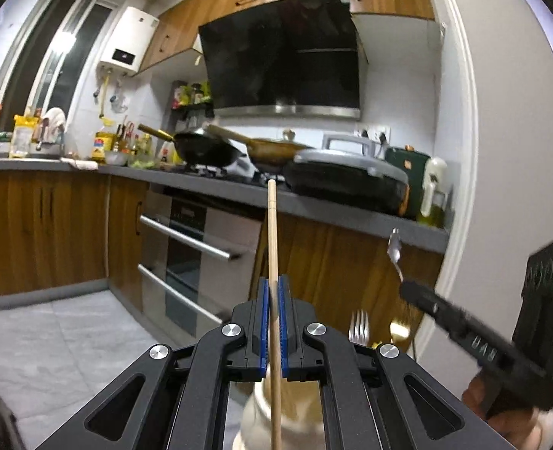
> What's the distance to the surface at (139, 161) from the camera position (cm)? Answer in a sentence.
The surface at (139, 161) appears at a camera distance of 133.0 cm.
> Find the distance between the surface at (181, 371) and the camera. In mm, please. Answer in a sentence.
The distance between the lens and the surface at (181, 371) is 64 mm.
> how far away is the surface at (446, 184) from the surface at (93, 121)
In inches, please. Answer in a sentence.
The vector from the surface at (93, 121) to the surface at (446, 184) has a length of 80.1 in.
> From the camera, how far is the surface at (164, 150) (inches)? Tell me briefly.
The surface at (164, 150) sits 59.2 in from the camera.
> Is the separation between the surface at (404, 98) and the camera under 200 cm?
Yes.
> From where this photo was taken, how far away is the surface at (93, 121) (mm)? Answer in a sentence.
Along the camera's viewing axis, the surface at (93, 121) is 1223 mm out.
